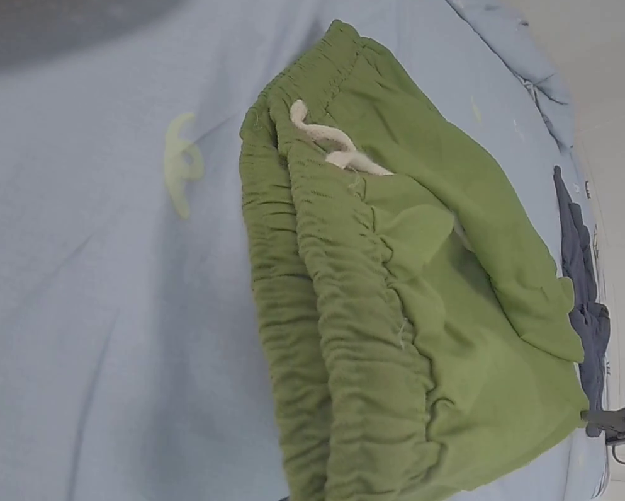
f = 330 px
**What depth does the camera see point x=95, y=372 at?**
Approximately 10.4 centimeters.

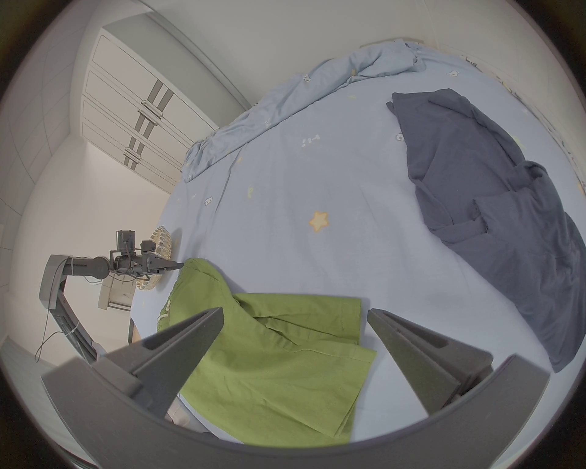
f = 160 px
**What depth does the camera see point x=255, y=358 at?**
Approximately 19.0 centimeters.

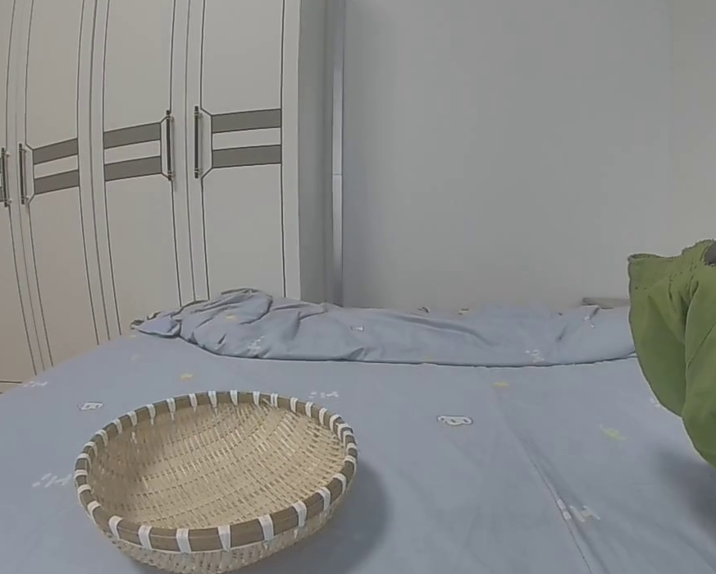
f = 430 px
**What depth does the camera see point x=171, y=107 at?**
Approximately 139.8 centimeters.

